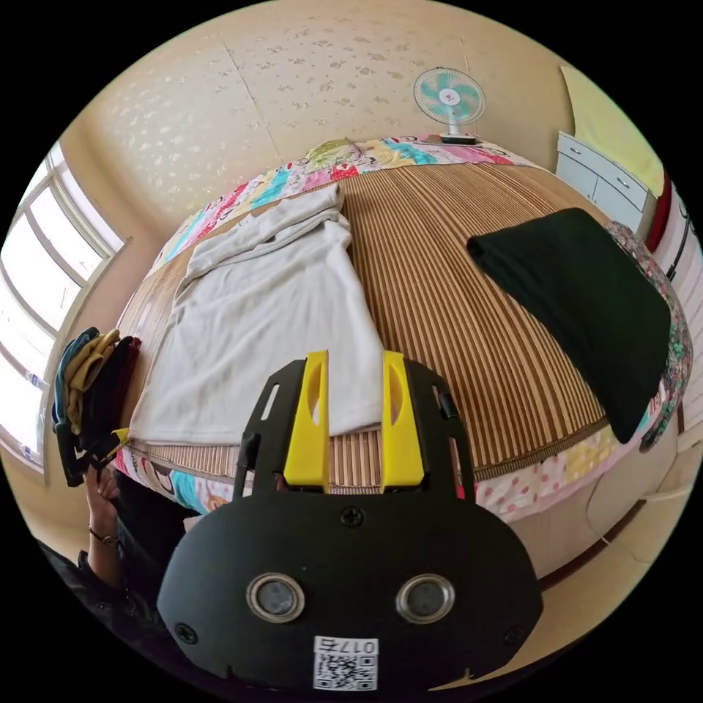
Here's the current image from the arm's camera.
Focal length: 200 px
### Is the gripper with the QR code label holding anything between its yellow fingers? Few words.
No, nothing held

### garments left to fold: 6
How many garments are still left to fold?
There are 6 garments left to fold.

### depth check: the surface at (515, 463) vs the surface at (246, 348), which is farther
surface at (246, 348)

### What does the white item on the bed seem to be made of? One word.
Fabric

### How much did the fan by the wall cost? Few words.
Can't tell from a photo

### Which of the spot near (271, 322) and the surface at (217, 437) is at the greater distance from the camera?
spot near (271, 322)

